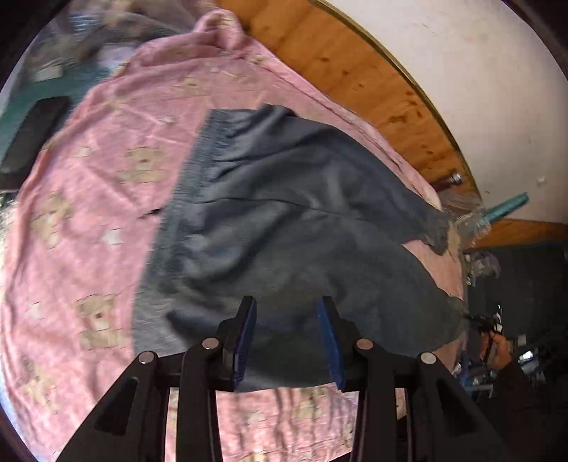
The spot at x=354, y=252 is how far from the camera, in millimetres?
~332 millimetres.
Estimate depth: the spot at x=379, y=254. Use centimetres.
~36.4 centimetres.
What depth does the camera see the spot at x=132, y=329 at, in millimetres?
~158 millimetres.
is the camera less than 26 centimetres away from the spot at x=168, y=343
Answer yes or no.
Yes.
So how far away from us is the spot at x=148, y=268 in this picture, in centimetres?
~18.3 centimetres.
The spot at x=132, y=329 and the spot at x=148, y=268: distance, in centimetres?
~6.2 centimetres.
